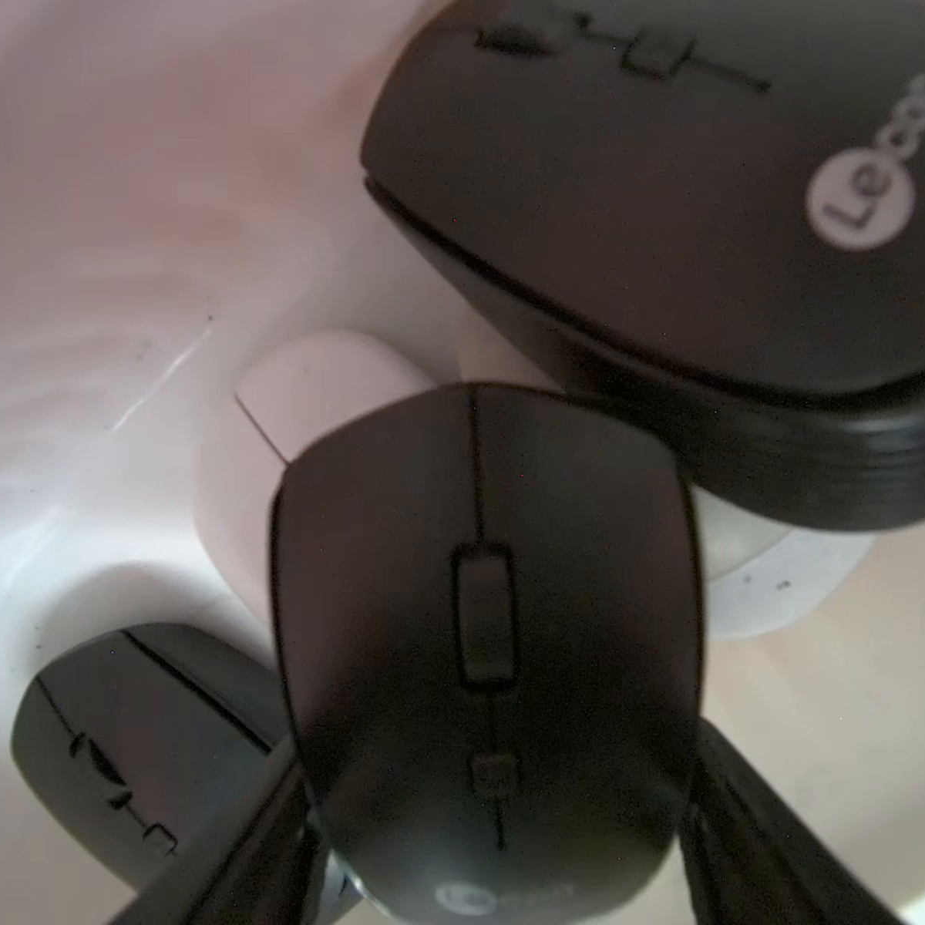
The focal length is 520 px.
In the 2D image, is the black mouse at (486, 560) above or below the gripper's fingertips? above
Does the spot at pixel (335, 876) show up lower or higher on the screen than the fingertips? lower
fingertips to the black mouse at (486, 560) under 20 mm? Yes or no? no
